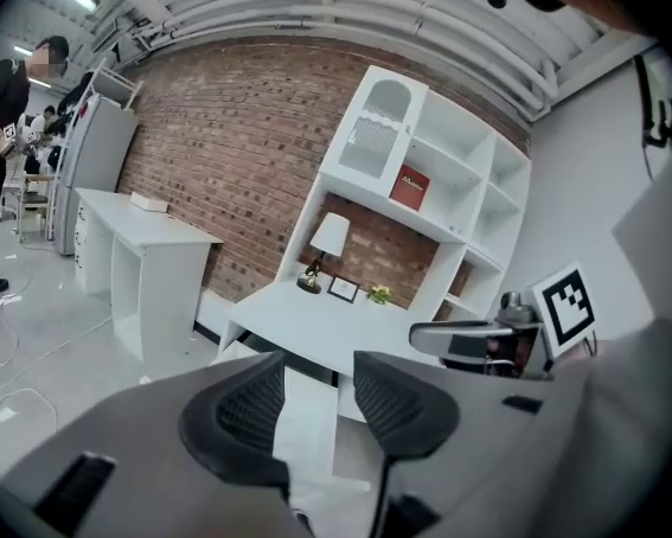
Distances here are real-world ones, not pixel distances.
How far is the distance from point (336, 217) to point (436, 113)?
81.9cm

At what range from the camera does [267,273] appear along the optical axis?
1086mm

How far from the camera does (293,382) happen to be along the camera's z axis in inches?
18.94

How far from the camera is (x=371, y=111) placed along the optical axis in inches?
24.54

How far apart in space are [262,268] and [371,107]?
1.055 metres

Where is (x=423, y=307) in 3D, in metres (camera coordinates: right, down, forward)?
(0.442, 0.194, 0.860)

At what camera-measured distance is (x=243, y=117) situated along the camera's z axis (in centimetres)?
91.8

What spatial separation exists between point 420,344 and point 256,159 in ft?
4.136

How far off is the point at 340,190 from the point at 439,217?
56.2 centimetres

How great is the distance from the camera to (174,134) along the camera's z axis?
3.064 ft

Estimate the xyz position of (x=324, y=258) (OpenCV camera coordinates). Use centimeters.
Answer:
(-6.9, -5.9, 105.2)

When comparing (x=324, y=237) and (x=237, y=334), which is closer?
(x=237, y=334)

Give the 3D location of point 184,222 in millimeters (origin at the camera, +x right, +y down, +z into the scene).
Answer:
(-1119, -346, 1043)

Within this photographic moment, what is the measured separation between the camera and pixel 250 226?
1041 mm

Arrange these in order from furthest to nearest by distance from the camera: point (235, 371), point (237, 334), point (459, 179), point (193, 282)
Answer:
point (193, 282) → point (459, 179) → point (237, 334) → point (235, 371)

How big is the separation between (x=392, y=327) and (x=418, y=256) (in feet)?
1.485

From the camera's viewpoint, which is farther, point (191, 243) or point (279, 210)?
point (279, 210)

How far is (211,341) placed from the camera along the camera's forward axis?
1.165m

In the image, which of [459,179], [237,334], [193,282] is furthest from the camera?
[193,282]

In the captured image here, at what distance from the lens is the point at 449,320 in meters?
0.989

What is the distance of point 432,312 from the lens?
778 millimetres

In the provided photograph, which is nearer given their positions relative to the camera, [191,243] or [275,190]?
[191,243]

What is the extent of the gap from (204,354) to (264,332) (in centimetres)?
109.1
